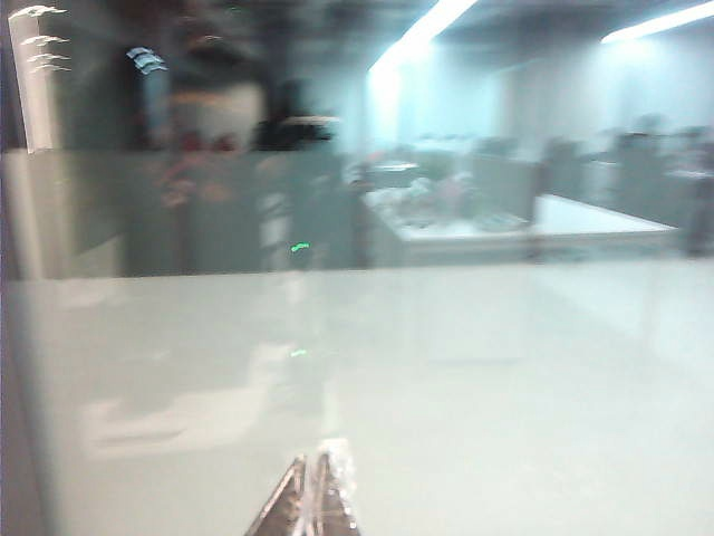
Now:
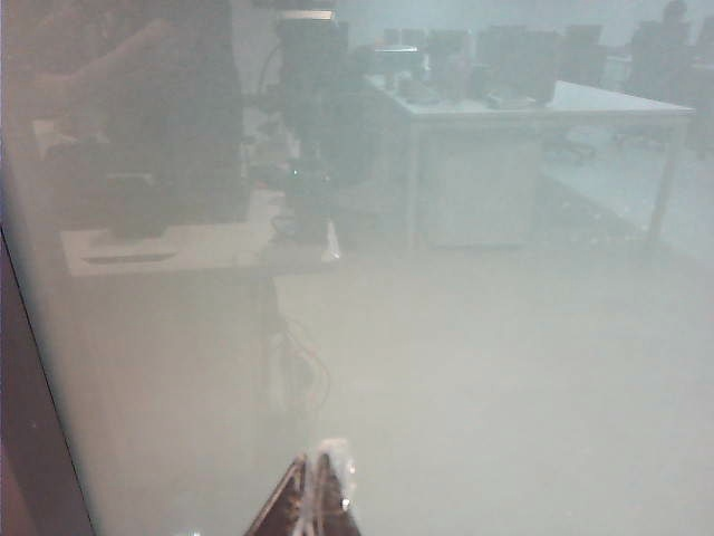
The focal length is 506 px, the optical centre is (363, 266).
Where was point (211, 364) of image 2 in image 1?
out of view
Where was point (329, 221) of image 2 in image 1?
hidden
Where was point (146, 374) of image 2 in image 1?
out of view
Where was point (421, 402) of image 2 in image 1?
out of view
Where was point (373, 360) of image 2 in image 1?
out of view
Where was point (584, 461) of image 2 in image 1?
out of view
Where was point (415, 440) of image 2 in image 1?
out of view
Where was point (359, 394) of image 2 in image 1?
out of view
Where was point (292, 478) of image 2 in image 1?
on the gripper
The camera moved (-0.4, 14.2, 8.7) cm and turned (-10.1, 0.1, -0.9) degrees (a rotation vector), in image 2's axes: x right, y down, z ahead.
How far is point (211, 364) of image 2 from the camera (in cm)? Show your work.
Same point in image 1: out of view, so can't triangulate
Depth by eye ≈ 36.3 cm
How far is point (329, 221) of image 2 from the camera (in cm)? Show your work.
Same point in image 1: hidden, so can't triangulate
Depth by eye ≈ 32.6 cm
